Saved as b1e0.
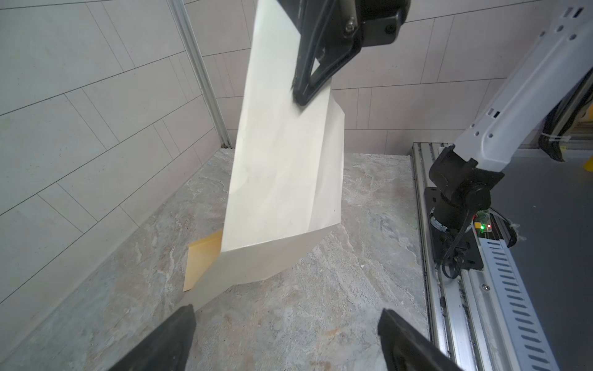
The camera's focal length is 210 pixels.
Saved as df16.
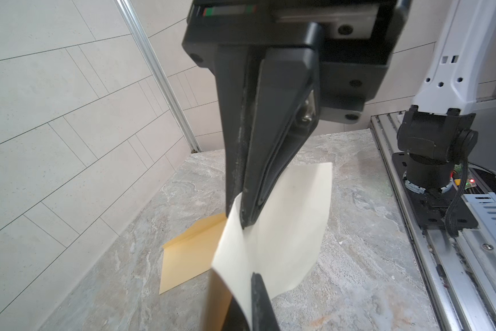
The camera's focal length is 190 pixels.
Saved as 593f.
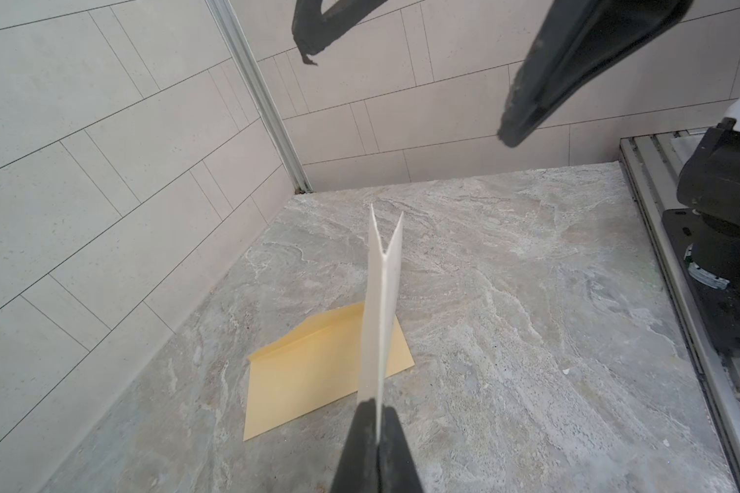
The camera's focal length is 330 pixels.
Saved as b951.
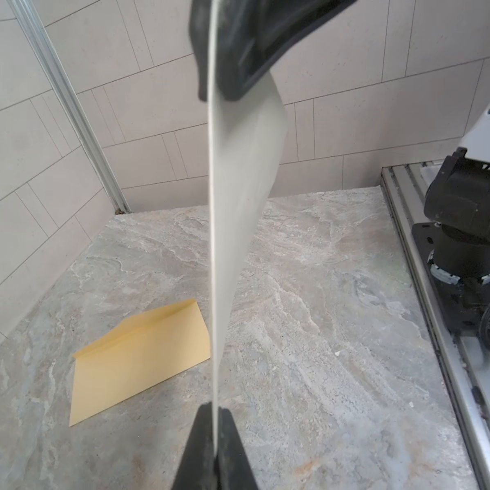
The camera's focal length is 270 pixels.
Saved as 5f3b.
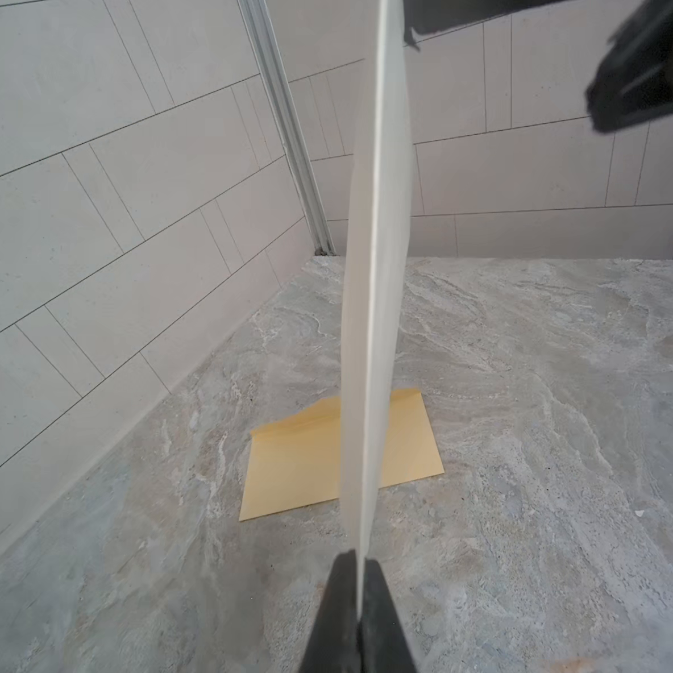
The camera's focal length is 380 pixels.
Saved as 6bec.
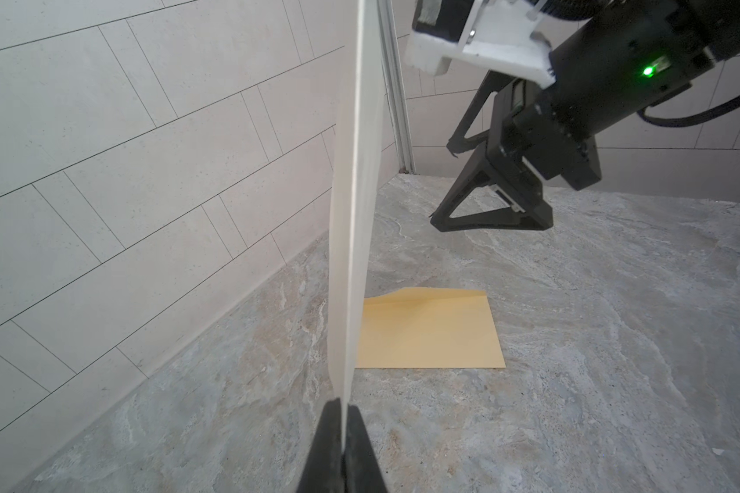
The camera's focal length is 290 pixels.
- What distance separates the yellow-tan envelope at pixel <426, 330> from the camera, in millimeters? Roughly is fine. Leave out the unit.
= 418
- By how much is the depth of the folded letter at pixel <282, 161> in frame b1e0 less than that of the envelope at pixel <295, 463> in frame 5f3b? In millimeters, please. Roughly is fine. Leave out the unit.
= 297
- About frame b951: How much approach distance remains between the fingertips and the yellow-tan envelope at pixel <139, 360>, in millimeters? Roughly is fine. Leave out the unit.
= 253
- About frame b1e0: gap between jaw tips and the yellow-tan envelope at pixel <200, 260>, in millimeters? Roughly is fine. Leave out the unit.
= 442
